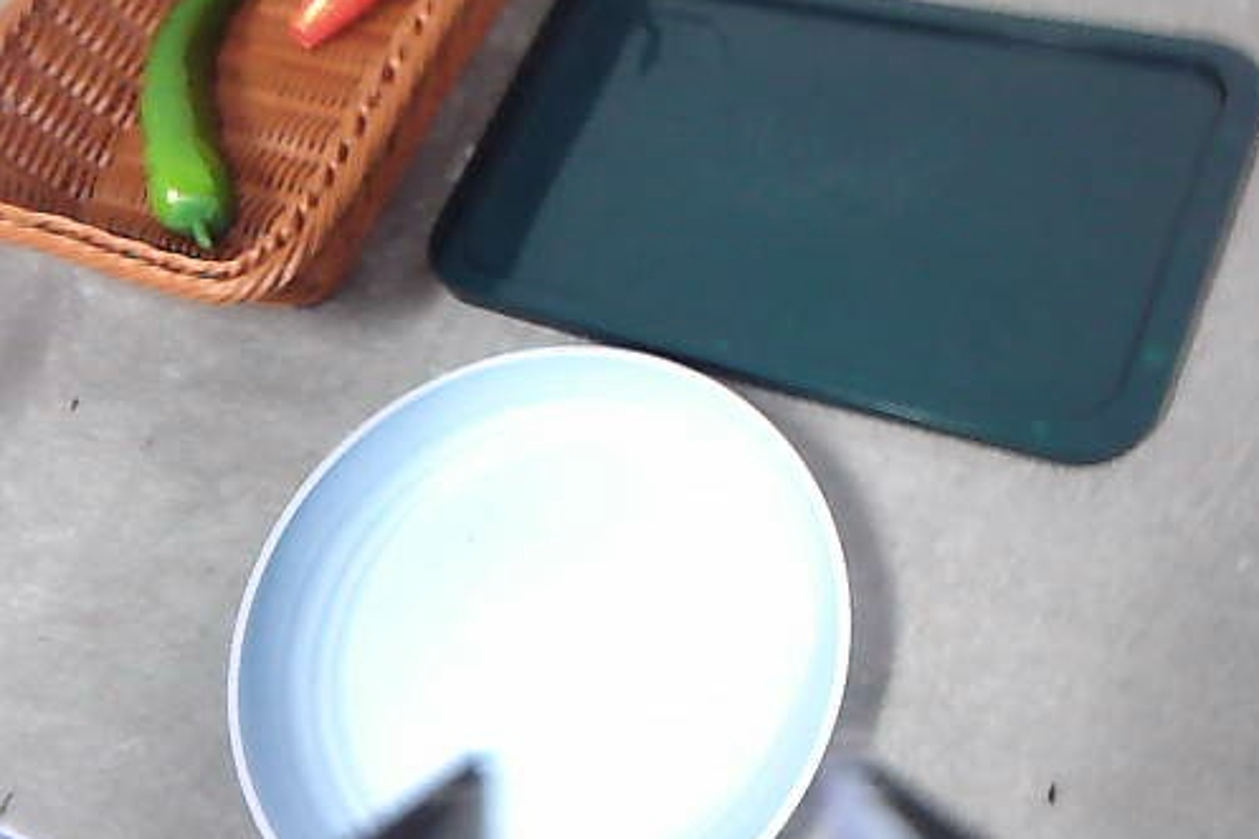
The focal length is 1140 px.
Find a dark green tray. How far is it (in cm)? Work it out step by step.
Position in the image: (849, 196)
Edges: (508, 89), (1215, 272)
Apparent size = √((1215 − 508)² + (272 − 89)²) = 730 px
Physical size ≈ 27.1 cm
Depth = focal length × physical size / apparent size = 1140 × 27.1 / 730 = 42.3 cm
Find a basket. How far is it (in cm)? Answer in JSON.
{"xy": [77, 196], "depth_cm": 48.5}
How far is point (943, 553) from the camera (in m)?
0.35
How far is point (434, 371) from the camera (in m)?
0.42
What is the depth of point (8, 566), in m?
0.44
